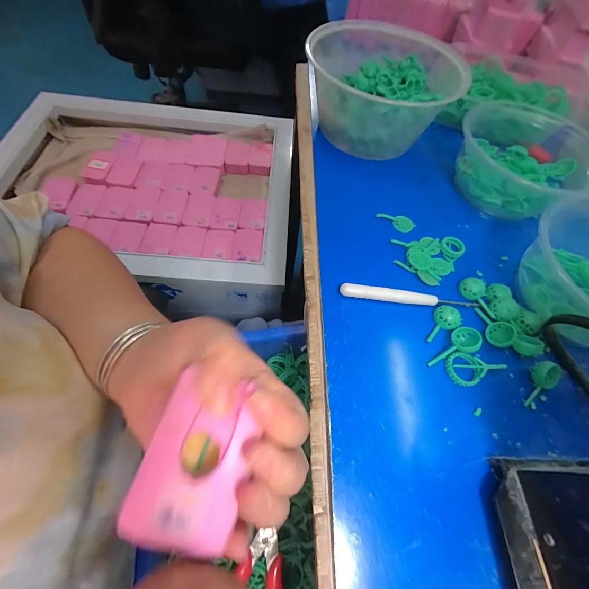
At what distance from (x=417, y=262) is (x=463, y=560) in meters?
0.206

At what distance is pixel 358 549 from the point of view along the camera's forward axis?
0.171 metres

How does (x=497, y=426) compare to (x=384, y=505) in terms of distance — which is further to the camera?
(x=497, y=426)

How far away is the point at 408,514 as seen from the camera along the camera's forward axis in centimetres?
18.0

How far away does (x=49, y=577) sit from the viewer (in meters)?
0.141

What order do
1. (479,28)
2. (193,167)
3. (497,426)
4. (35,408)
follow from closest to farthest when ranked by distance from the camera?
1. (35,408)
2. (497,426)
3. (479,28)
4. (193,167)

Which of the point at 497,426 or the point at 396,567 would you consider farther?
the point at 497,426

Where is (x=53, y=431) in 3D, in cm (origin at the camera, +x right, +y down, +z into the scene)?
(-13.0, 7.4, 16.0)

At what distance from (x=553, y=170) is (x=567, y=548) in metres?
0.326

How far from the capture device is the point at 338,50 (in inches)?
13.41

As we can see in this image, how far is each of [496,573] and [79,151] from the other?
79.4 centimetres

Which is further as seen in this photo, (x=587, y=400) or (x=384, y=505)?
(x=587, y=400)

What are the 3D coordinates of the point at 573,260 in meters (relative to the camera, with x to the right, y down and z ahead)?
(0.257, -0.031, 0.272)

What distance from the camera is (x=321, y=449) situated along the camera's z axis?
0.647 ft

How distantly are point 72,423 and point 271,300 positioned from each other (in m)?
0.325

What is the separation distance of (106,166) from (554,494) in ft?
2.246

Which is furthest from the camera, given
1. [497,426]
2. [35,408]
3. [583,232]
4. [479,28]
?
[479,28]

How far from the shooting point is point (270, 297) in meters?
0.468

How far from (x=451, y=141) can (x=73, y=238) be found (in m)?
0.441

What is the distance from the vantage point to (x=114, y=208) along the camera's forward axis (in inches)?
18.98

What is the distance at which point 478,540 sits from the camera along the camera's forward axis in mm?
177

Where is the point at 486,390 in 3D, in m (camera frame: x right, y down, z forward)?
(0.144, 0.072, 0.221)

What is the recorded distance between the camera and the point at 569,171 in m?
0.297
